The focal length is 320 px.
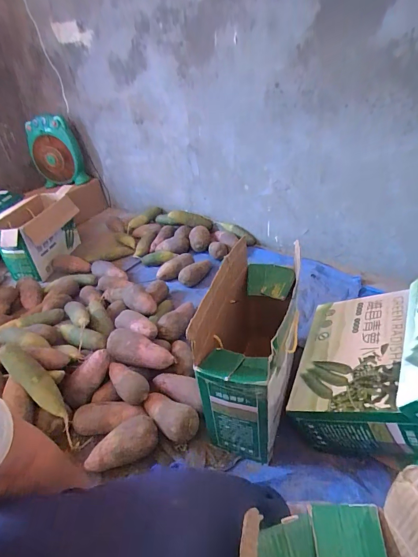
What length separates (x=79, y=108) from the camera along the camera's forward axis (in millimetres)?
1360

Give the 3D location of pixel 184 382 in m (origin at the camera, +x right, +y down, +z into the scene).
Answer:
(-0.062, 0.258, 0.804)

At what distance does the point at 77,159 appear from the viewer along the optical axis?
4.999 feet

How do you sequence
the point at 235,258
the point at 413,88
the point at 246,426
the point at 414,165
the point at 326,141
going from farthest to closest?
the point at 326,141, the point at 414,165, the point at 413,88, the point at 235,258, the point at 246,426

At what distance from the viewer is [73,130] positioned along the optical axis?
141.6 cm

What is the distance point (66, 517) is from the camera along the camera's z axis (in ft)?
0.922

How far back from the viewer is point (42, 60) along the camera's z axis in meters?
1.258

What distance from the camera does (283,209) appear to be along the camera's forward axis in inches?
48.21

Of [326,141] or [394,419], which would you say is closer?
[394,419]

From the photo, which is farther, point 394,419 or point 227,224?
point 227,224

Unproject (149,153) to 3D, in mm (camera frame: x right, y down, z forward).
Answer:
(-259, -544, 1408)

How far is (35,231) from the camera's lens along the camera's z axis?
49.07 inches

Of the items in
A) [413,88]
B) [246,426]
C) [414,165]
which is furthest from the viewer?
[414,165]

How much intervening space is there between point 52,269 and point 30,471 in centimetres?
106.9

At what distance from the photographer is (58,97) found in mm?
1368

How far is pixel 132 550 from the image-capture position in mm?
278

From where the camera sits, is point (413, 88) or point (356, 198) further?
point (356, 198)

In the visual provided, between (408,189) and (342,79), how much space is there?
0.364 meters

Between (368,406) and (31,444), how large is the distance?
1.689 ft

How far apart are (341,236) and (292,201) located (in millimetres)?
213

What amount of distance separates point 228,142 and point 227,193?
0.203 meters

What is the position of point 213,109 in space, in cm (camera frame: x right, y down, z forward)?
(1.6, -57.7, 110.8)

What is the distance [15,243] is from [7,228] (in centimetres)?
7.2
